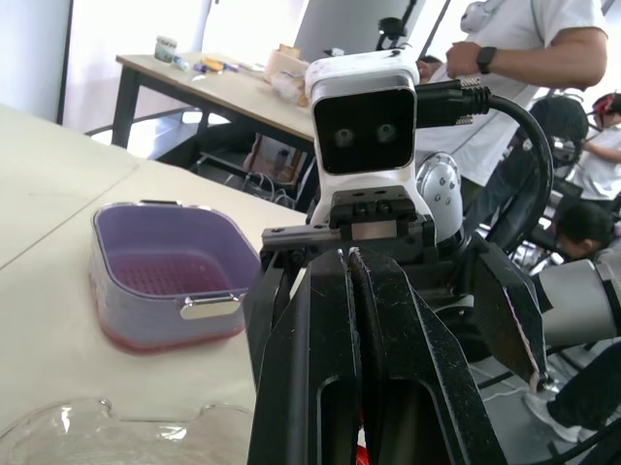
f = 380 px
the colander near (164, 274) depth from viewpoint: 41.1cm
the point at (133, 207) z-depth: 39.3cm
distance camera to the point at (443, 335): 6.5cm
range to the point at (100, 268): 31.1cm
